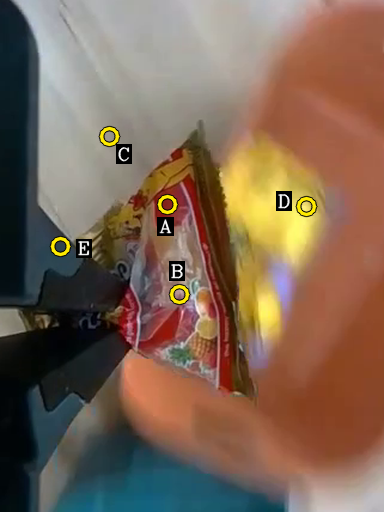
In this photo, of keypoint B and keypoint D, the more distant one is keypoint D.
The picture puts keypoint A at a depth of 0.100 meters.
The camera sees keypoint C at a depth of 0.227 meters.
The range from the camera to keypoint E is 0.064 meters.
